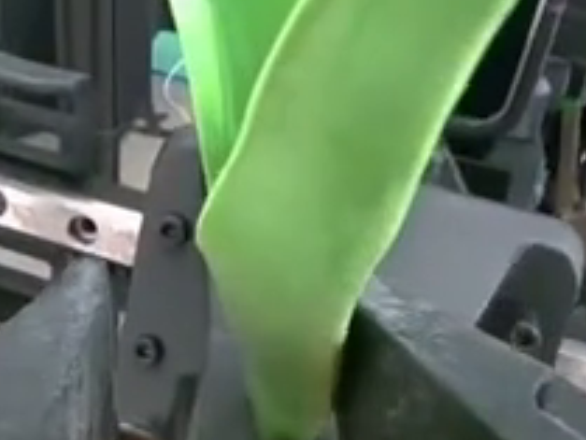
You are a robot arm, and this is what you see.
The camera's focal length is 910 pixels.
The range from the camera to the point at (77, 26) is 291.0 centimeters.
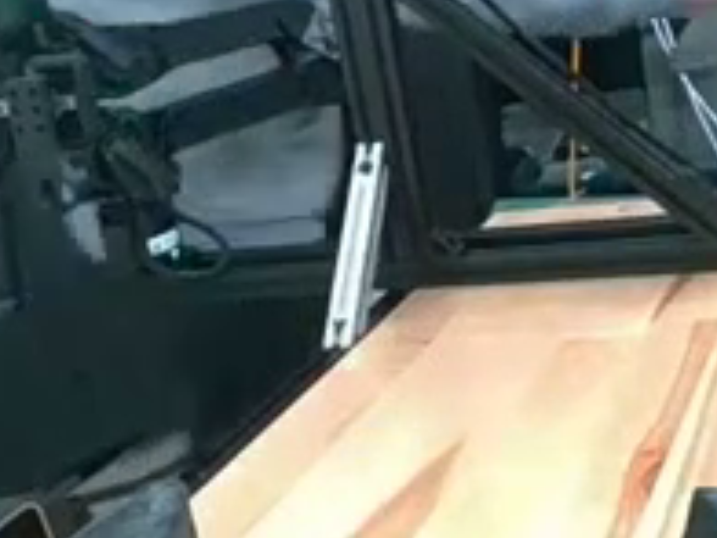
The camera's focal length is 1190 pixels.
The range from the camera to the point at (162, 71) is 99.7 centimeters.
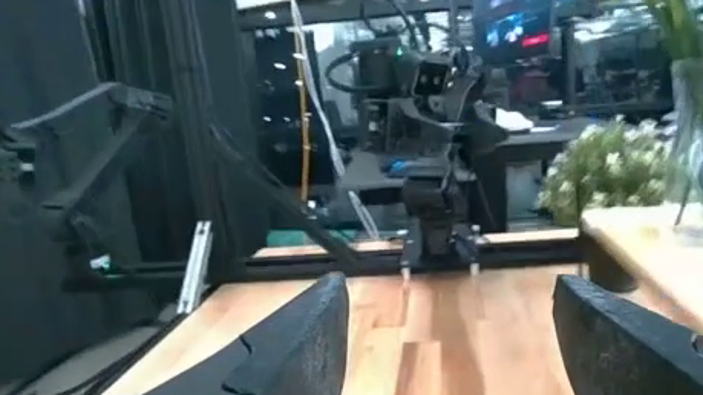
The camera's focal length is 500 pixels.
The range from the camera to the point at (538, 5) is 118.7 centimeters.
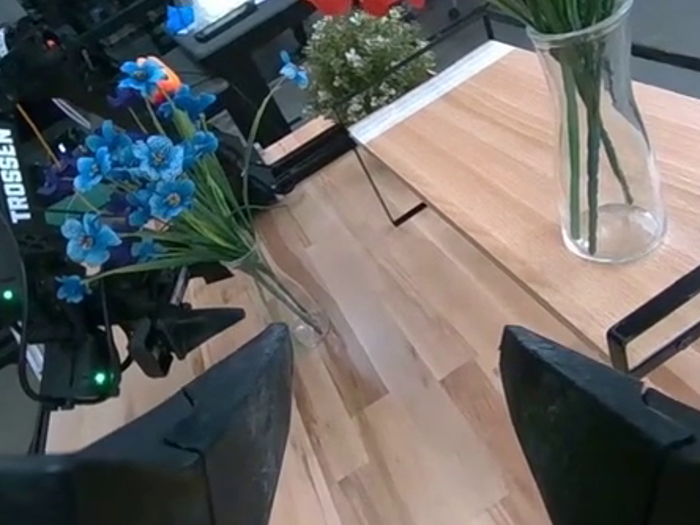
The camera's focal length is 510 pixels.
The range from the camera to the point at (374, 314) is 56.2 centimeters.
